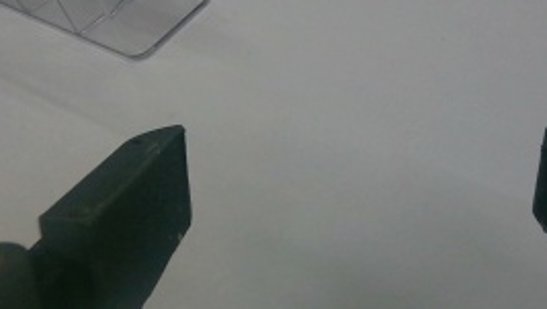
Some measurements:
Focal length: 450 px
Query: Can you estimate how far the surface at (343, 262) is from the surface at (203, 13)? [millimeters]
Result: About 154 mm apart.
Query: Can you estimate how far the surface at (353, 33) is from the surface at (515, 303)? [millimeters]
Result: About 139 mm apart.
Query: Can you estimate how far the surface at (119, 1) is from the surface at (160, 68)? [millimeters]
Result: About 35 mm apart.
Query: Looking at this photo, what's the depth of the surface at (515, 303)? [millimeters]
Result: It's roughly 137 mm from the lens.
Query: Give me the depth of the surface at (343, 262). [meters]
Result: I'd say 0.153 m.
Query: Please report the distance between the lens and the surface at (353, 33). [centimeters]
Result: Roughly 21.6 cm from the viewpoint.
